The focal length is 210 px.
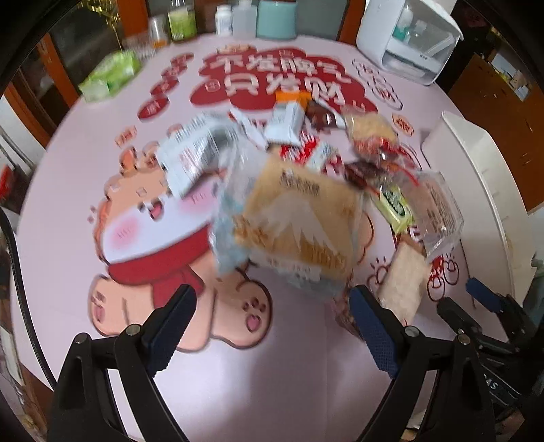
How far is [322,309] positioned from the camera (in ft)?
0.602

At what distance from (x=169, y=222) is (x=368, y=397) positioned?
0.935ft

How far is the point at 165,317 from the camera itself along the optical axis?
0.077 m

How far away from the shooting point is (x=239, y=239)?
161 millimetres

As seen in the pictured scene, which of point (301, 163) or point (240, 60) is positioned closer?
point (301, 163)

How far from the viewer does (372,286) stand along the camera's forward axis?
0.194m

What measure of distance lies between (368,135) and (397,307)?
0.694 feet

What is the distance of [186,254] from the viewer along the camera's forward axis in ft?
0.624

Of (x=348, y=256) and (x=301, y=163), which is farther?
(x=301, y=163)

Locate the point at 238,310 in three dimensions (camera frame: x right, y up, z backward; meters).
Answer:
(-0.029, -0.072, -0.178)

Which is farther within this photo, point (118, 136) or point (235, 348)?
point (118, 136)

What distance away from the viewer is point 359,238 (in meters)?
0.210

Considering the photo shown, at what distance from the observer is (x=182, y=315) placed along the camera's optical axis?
9.1 cm

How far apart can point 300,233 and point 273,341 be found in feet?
0.331

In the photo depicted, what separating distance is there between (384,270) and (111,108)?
51.2cm

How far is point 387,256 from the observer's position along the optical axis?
20.6 cm

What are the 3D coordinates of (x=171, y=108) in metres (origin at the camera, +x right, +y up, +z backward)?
(-0.153, 0.189, -0.258)

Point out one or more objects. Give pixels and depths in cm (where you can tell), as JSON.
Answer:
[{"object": "teal canister", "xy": [275, 18]}, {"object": "white appliance", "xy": [408, 37]}, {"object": "pink table mat", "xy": [237, 374], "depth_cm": 15.7}, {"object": "green tissue pack", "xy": [108, 74]}, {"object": "large bread packet", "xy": [299, 221], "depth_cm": 17.3}, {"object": "white bin", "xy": [476, 190]}]
